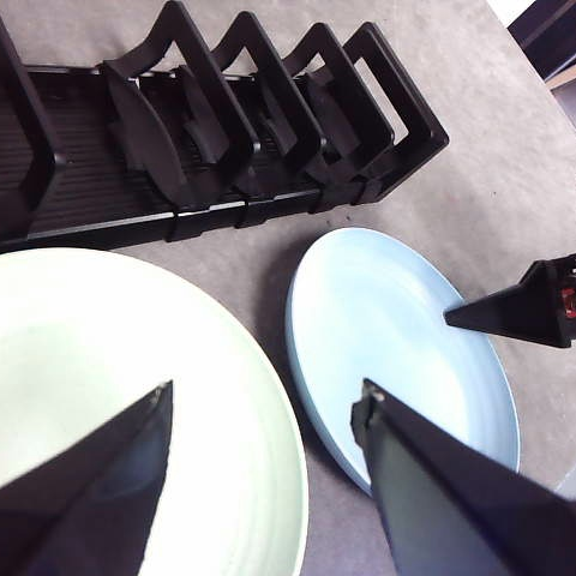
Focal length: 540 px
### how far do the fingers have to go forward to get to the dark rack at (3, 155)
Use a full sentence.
Looking down the gripper's axis, the fingertips are behind the dark rack at (3, 155) by 17.5 cm.

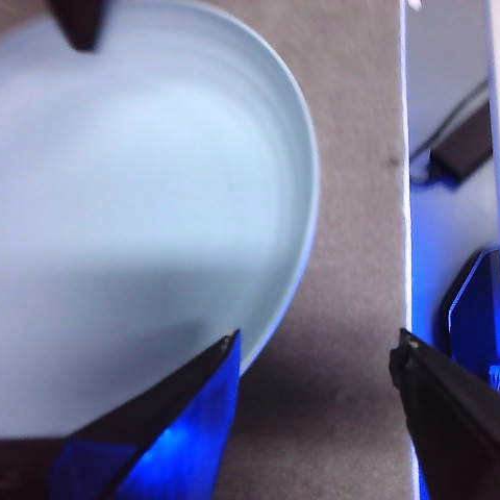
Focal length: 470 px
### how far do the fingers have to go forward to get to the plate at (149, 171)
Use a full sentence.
Looking down the gripper's axis, the fingertips are behind the plate at (149, 171) by 11.5 cm.

